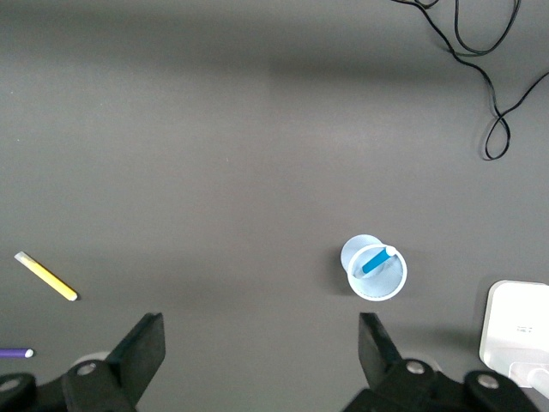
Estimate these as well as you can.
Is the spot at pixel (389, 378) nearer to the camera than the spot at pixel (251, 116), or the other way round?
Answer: For the spot at pixel (251, 116) versus the spot at pixel (389, 378), closer to the camera is the spot at pixel (389, 378).
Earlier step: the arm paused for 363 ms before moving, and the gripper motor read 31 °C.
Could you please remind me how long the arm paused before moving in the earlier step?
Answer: The arm paused for 363 ms before moving.
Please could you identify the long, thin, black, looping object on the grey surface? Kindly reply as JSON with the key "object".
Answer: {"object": "cable"}
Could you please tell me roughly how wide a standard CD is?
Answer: A standard CD is about 12 centimetres in diameter.
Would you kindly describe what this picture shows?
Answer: A grey surface seen from above holds a small pale cup with a blue-and-white item inside, a yellow stick-like item, part of a purple one, a white device and a black cable, with dark gripper fingers at the bottom edge.
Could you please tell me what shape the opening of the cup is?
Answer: Round, like a circle
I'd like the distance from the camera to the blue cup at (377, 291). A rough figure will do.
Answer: The distance between the lens and the blue cup at (377, 291) is 53 centimetres.
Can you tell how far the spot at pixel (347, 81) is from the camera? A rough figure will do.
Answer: By my estimate, the spot at pixel (347, 81) is 57 centimetres from the camera.
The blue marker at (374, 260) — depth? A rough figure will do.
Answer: The blue marker at (374, 260) is at a depth of 53 centimetres.
